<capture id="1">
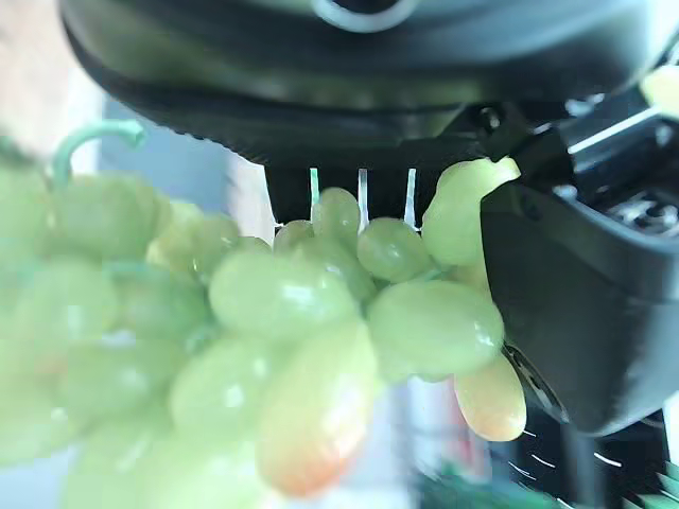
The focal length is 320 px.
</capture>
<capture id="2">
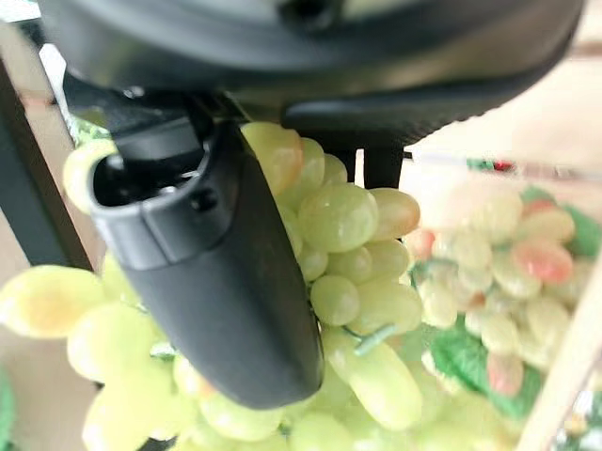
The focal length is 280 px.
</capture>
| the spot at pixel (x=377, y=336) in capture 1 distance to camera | 73 mm |
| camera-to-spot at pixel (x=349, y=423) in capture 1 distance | 64 mm |
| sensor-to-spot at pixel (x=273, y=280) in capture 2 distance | 65 mm |
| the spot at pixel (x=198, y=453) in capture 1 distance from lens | 66 mm |
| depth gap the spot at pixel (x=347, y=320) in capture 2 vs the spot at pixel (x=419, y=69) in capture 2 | 47 mm |
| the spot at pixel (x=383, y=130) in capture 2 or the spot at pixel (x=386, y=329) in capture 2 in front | The spot at pixel (x=383, y=130) in capture 2 |
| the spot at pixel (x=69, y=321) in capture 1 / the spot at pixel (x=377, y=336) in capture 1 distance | 61 mm |
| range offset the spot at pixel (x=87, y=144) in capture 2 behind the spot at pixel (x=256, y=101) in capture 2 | 25 mm |
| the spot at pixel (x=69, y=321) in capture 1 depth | 62 mm |
